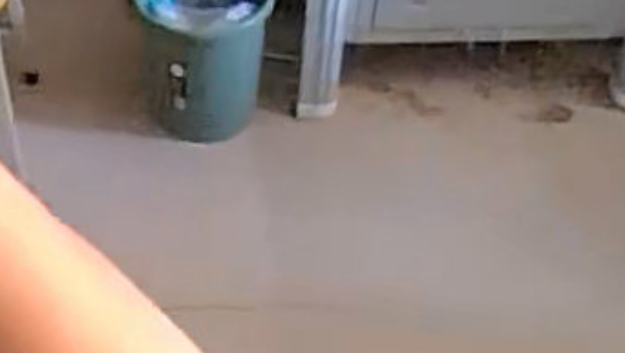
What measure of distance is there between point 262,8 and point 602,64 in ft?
2.142

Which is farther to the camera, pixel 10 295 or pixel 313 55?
pixel 313 55

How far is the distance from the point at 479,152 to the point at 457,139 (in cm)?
4.5

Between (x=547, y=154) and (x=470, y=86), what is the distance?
203 mm

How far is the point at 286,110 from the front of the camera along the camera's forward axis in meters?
1.982

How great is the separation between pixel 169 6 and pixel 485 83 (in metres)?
0.650

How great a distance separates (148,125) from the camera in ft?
6.306

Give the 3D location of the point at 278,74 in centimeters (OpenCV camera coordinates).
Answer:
(-6.7, -19.7, 205.2)

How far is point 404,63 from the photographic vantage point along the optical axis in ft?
6.756

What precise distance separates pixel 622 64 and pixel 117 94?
91.7 cm

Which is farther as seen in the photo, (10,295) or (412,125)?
(412,125)

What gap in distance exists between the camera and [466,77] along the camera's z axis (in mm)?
2018

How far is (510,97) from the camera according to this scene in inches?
79.91

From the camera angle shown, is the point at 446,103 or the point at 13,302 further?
the point at 446,103

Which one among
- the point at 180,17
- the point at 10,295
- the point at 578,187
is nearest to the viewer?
the point at 10,295

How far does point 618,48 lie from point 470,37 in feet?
0.891

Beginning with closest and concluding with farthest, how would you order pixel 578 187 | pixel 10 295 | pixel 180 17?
pixel 10 295 → pixel 180 17 → pixel 578 187

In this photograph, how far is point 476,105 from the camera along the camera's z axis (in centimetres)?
199.3

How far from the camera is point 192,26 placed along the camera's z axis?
1712 millimetres

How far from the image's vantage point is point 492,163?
191.7 cm

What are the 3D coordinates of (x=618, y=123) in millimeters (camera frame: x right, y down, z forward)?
(547, -93, 1944)

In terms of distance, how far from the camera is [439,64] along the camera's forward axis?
2054mm

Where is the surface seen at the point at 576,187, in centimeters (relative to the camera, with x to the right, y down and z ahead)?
(46.3, 2.1, 189.5)
